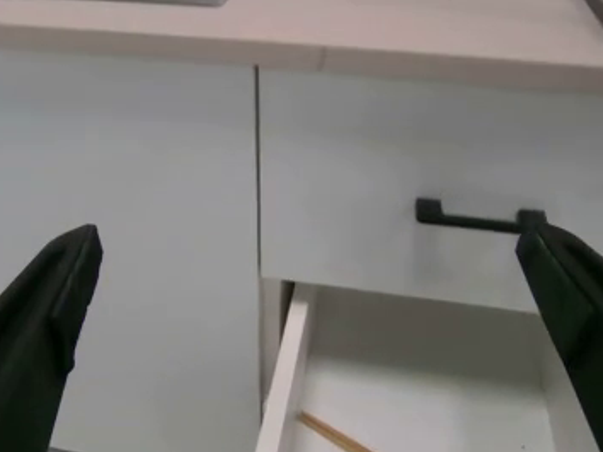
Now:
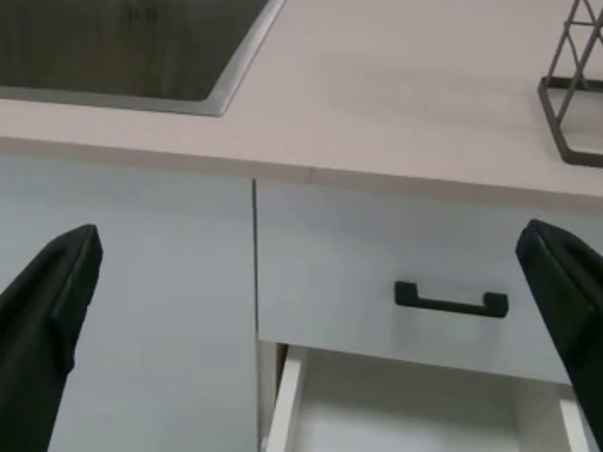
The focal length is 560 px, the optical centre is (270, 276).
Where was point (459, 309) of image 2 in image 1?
[490, 226]
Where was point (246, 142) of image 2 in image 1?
[247, 25]
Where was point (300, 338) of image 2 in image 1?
[307, 274]
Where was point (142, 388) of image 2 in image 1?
[133, 338]
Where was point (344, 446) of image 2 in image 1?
[355, 403]
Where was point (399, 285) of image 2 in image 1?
[421, 203]
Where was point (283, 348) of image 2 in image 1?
[289, 287]
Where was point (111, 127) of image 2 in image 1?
[94, 13]
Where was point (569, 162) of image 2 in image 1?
out of view
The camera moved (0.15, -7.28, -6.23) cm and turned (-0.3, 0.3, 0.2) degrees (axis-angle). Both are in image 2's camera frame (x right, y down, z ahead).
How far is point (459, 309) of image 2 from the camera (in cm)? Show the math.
Same point in image 1: (490, 226)
Lens distortion: small
Without the rotation = (490, 226) rotated by (0.3, -0.3, -0.2) degrees = (487, 222)
Disparity in y = 222 - 309 = -87 px
Pixels from centre = 222 - 276 = -54 px
Depth = (focal length * move down - pixels from centre * move ahead) / disparity = (560 * (-7.28) - (-54) * (-6.23)) / (-87) = (-4076.8 - 336.42) / (-87) = -4413.22 / (-87) = 50.7 cm
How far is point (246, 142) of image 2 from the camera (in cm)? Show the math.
Same point in image 1: (247, 25)
Lens distortion: small
Without the rotation = (247, 25) rotated by (0.3, -0.3, -0.2) degrees = (243, 21)
Disparity in y = 21 - 142 = -121 px
Pixels from centre = 21 - 276 = -255 px
Depth = (focal length * move down - pixels from centre * move ahead) / disparity = (560 * (-7.28) - (-255) * (-6.23)) / (-121) = (-4076.8 - 1588.65) / (-121) = -5665.45 / (-121) = 46.8 cm
